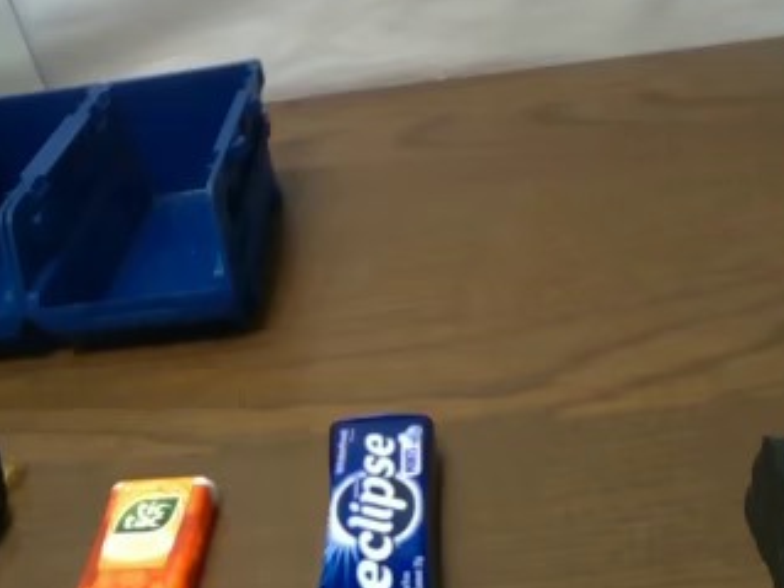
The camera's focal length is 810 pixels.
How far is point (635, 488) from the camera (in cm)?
28.5
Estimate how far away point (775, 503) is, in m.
0.093
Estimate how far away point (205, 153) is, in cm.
50.1
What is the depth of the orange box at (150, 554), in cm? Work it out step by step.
Real size ~ 3.8 cm
Endpoints: (96, 540), (201, 568)
Size in the image = sqrt((201 - 96)**2 + (568 - 540)**2) = 109 px
Depth = focal length * real size / size in the image = 810 * 3.8 / 109 = 28.2 cm
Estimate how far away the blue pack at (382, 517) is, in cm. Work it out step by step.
Real size ~ 3.5 cm
Endpoints: (328, 519), (436, 517)
Size in the image = sqrt((436 - 328)**2 + (519 - 517)**2) = 108 px
Depth = focal length * real size / size in the image = 810 * 3.5 / 108 = 26.2 cm
